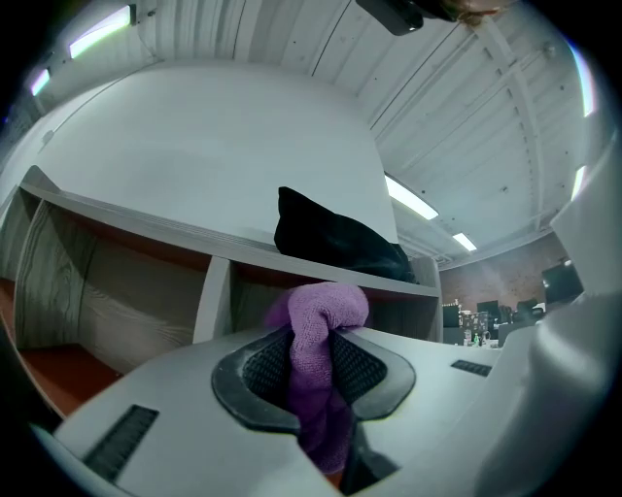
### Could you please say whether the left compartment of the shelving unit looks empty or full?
It looks empty

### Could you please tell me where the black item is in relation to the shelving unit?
The black item is lying on top of the shelving unit.

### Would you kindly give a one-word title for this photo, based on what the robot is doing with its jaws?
Gripping

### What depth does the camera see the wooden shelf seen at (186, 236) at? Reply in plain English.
Estimated at 8.0 cm.

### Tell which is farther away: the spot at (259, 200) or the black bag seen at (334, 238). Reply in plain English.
I think the spot at (259, 200).

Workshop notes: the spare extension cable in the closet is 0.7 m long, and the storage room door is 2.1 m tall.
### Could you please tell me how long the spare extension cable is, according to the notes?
The spare extension cable is 0.7 m long.

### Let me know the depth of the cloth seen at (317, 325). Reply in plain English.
8.1 cm, roughly.

